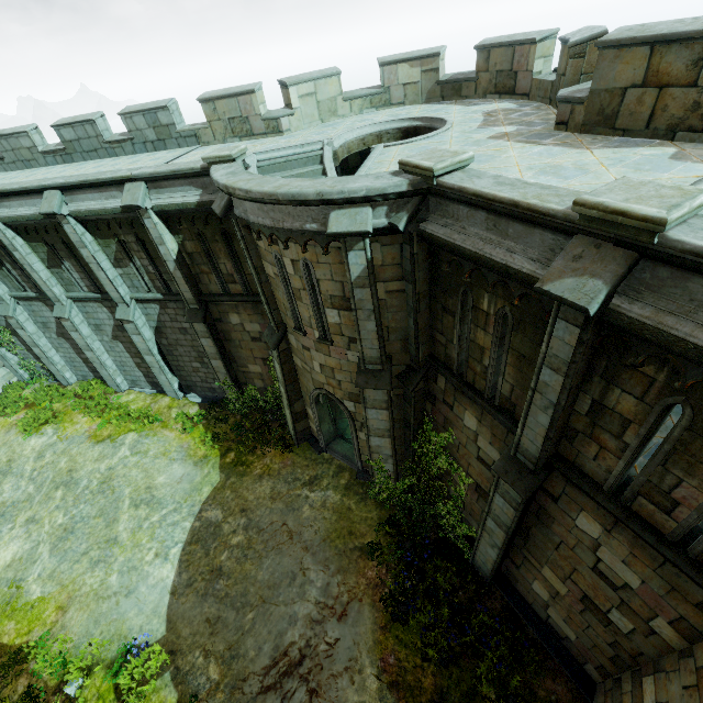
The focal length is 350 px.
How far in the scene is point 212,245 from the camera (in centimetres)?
1215

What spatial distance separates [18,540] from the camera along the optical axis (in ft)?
42.9

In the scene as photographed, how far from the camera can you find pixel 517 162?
6.49 metres

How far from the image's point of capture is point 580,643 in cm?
826

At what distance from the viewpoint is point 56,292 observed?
15453mm

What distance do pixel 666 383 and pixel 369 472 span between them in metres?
9.06

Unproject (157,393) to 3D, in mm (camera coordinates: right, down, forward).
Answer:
(-10178, 2220, 18453)

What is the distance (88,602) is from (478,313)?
1449cm

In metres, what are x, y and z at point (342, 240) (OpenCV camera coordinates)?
(-0.19, -2.28, 7.20)

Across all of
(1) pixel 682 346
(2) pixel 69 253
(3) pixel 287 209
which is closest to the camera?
(1) pixel 682 346

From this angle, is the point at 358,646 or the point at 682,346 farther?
the point at 358,646

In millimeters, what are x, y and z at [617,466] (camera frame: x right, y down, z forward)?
(4272, 1841, 5637)

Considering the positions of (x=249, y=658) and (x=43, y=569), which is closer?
(x=249, y=658)

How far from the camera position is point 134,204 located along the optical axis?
1083cm

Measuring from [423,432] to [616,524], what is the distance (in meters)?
5.47

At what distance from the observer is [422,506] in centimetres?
1194

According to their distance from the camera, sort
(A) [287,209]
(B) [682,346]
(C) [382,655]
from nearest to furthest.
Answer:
(B) [682,346], (A) [287,209], (C) [382,655]

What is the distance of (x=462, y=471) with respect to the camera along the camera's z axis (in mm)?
10078

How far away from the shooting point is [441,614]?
980 centimetres

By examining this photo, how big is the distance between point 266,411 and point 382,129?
485 inches

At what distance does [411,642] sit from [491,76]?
1711 cm

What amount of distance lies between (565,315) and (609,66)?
5.22 m

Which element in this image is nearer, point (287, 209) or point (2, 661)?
point (287, 209)
